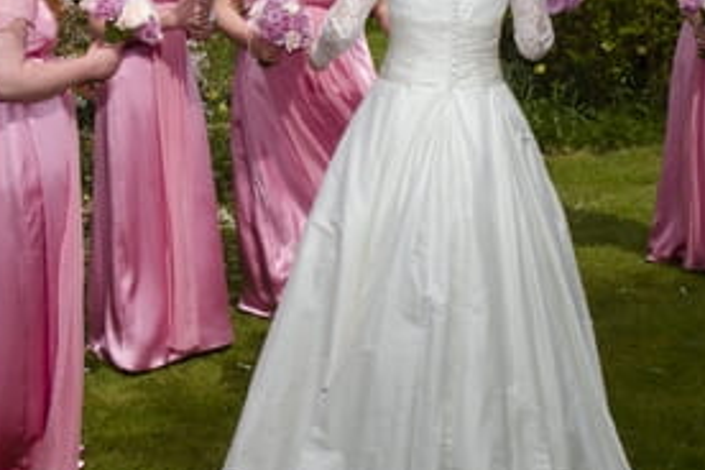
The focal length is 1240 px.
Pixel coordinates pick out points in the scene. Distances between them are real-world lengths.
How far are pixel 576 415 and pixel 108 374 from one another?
270cm

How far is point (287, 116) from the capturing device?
6.64m

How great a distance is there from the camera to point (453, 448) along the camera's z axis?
388 centimetres

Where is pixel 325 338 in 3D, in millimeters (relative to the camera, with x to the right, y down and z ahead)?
(-90, 337, 4094)

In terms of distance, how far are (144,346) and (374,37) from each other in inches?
488

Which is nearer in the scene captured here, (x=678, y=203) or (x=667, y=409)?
(x=667, y=409)

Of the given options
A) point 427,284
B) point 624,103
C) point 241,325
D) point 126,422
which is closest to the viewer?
point 427,284

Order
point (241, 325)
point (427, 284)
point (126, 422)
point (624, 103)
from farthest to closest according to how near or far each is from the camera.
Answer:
point (624, 103), point (241, 325), point (126, 422), point (427, 284)

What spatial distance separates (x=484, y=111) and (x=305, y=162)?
271 centimetres

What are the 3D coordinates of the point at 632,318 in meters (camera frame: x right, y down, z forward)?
(1.49, 0.44, 6.76)

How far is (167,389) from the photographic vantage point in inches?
228

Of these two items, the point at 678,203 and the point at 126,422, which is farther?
the point at 678,203

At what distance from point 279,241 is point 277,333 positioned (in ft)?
8.53

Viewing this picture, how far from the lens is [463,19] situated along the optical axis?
401cm

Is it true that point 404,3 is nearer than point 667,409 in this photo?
Yes

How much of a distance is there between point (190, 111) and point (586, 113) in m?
7.05

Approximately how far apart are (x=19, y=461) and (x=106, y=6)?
68.5 inches

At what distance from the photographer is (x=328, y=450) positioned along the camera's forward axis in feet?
13.2

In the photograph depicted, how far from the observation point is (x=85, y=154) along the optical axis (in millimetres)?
9953

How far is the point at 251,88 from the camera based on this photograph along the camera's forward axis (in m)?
6.69

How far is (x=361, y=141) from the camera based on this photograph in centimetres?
413

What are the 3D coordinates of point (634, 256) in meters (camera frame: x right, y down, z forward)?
(1.79, 0.13, 8.01)

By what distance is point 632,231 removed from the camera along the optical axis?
8.69m
